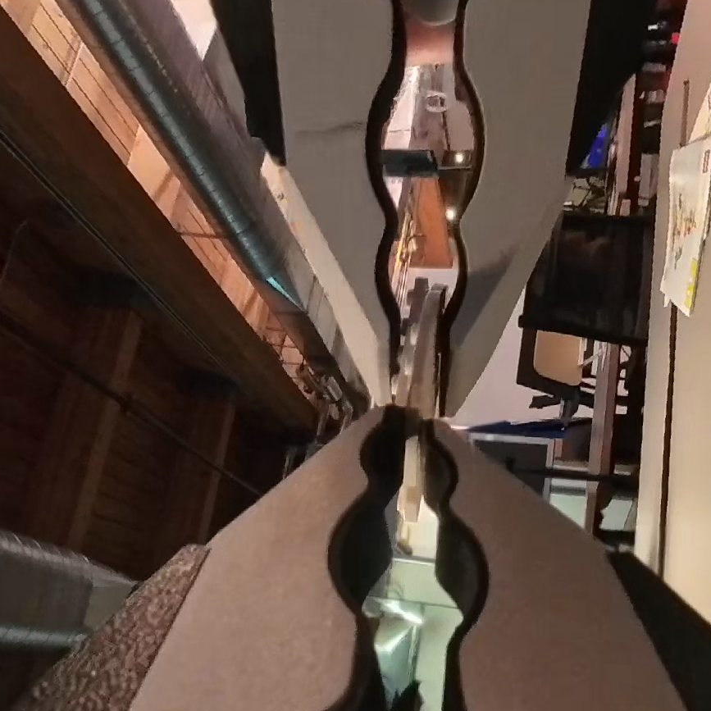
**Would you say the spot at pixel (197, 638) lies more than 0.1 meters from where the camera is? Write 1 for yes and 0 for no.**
0

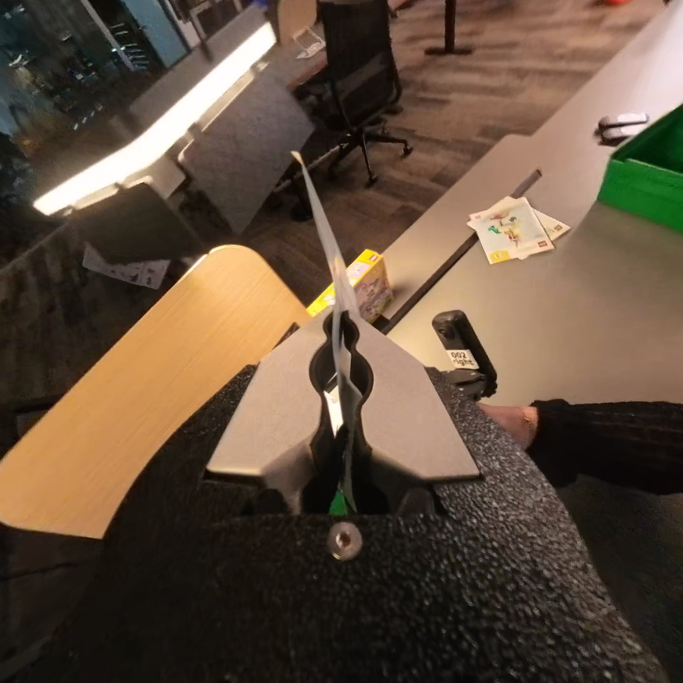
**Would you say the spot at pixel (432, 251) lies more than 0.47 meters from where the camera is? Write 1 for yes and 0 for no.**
1

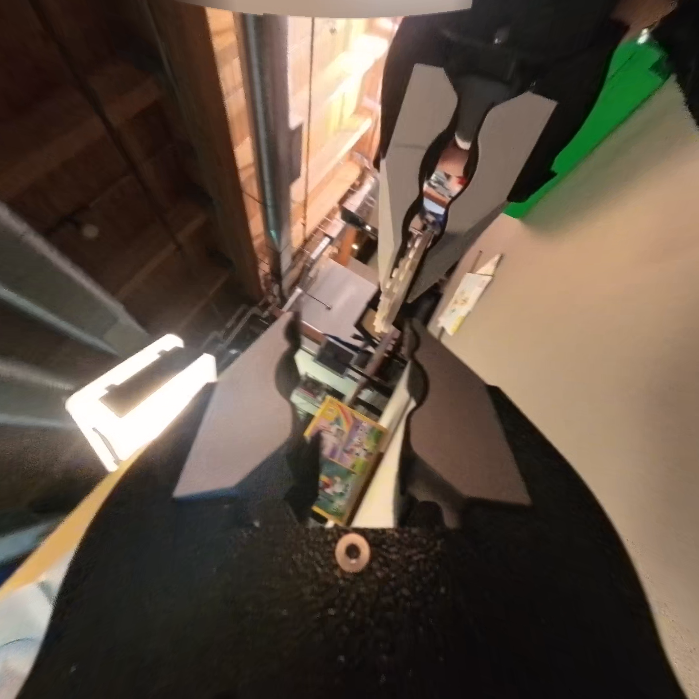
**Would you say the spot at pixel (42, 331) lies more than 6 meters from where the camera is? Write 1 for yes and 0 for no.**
0

